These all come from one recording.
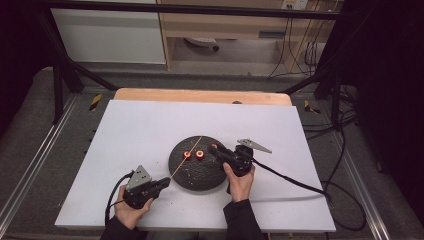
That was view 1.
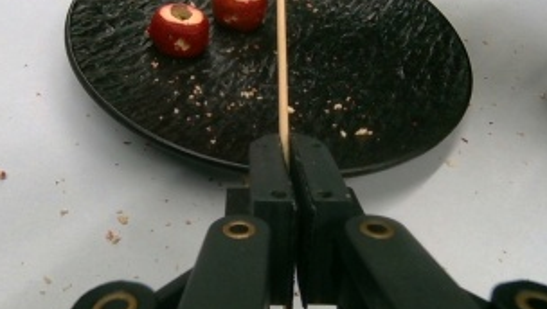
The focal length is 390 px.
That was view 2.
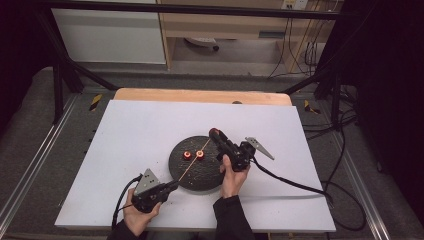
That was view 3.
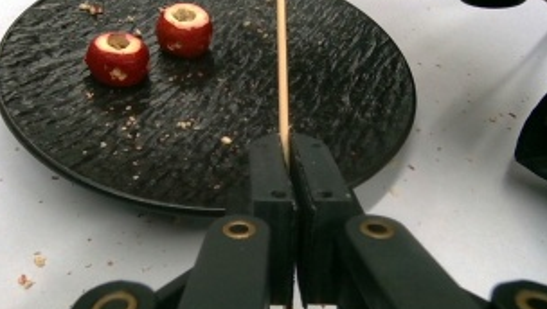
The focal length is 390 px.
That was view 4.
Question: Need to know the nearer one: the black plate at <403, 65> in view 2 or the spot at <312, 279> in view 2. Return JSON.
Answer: {"value": "spot at <312, 279> in view 2"}

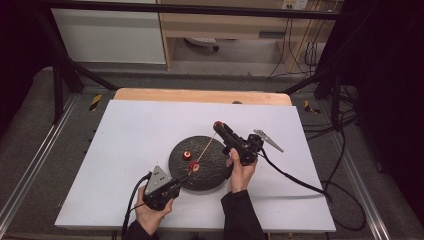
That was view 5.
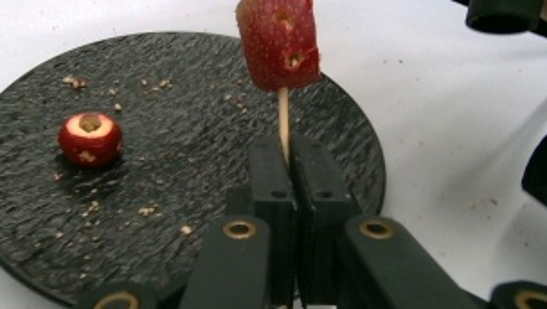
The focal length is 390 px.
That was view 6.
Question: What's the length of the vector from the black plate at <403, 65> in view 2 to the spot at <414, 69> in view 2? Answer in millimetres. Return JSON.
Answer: {"value_mm": 6}

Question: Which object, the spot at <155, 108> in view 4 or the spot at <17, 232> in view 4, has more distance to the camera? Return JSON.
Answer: {"value": "spot at <155, 108> in view 4"}

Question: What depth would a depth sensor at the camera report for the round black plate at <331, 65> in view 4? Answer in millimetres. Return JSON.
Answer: {"value_mm": 225}

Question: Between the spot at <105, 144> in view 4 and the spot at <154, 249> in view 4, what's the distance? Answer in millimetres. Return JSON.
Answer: {"value_mm": 47}

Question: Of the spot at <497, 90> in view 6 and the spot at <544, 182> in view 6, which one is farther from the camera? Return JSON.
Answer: {"value": "spot at <497, 90> in view 6"}

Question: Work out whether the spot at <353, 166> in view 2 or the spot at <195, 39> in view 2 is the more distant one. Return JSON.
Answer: {"value": "spot at <195, 39> in view 2"}

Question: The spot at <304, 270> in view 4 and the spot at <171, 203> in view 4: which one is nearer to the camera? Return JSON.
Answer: {"value": "spot at <304, 270> in view 4"}

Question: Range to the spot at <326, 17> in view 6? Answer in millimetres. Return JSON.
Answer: {"value_mm": 388}

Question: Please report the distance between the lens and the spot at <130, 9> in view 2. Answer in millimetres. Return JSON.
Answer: {"value_mm": 206}

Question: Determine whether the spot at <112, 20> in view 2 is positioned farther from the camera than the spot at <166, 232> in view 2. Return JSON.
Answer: {"value": true}

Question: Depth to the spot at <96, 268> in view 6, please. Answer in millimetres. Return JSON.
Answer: {"value_mm": 146}

